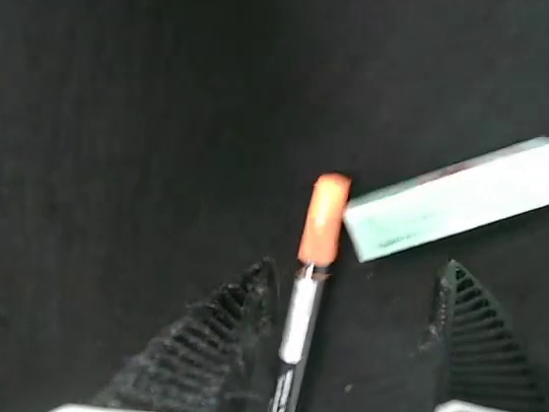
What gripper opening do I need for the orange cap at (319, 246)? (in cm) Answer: 1.0
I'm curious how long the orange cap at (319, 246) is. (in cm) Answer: 2.7
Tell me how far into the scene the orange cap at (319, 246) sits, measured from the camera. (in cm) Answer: 13.7
